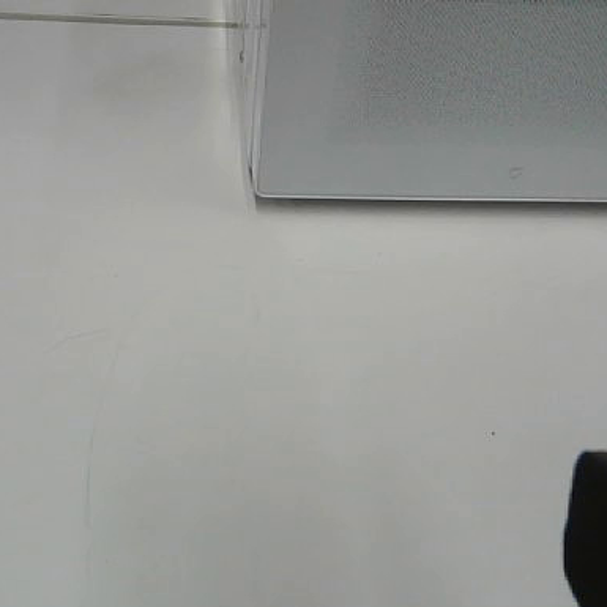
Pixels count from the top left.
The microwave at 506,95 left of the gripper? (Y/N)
N
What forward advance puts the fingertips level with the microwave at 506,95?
40.5 cm
